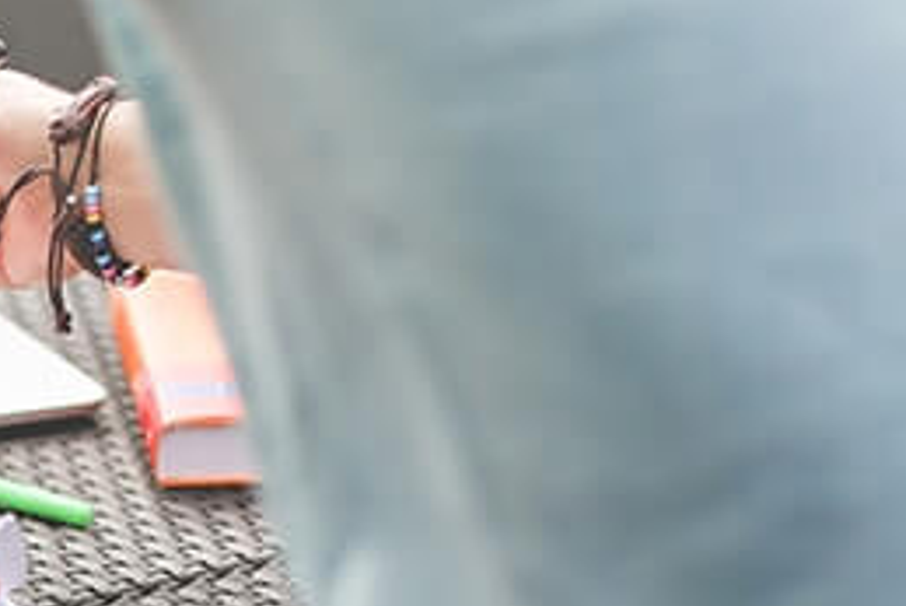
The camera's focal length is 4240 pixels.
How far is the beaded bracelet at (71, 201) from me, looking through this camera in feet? Approx. 5.0ft.
